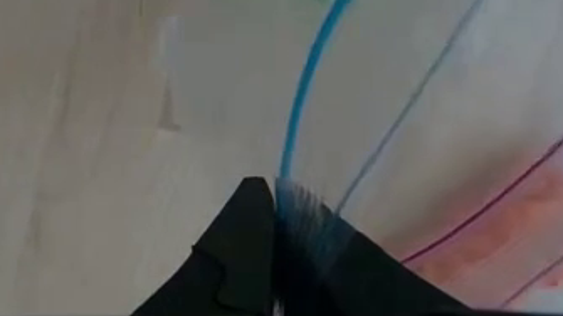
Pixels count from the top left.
> How much more distant from the viewpoint is the spot at pixel (367, 7) than the spot at pixel (308, 274)?
Options: 338 mm | 44 mm | 87 mm | 172 mm
172 mm
